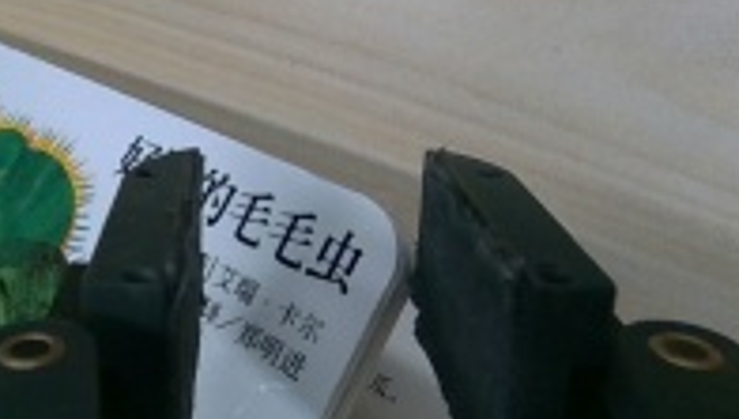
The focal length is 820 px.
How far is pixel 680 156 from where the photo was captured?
0.156 m

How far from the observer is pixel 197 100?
0.613 ft

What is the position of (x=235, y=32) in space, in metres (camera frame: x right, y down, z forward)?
(-0.032, -0.042, 0.189)

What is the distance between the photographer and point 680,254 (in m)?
0.152

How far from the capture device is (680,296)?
0.151 meters

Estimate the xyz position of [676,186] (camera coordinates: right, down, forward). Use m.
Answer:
(0.053, -0.004, 0.155)

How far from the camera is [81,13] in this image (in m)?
0.204

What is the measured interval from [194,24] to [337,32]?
3.7cm

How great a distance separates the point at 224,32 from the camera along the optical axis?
0.622 ft

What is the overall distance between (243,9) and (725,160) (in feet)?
0.344

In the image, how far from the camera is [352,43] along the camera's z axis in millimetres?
179

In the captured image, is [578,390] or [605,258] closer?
[578,390]

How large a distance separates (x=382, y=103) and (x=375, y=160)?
0.041ft

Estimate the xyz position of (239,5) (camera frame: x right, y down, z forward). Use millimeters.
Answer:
(-31, -48, 190)

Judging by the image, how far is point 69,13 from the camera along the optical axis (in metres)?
0.205

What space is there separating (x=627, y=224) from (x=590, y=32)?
39mm

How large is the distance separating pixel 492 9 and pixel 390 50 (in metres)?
0.022

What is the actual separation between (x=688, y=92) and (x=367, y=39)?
6.3 centimetres

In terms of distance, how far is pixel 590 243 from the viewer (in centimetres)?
15.7
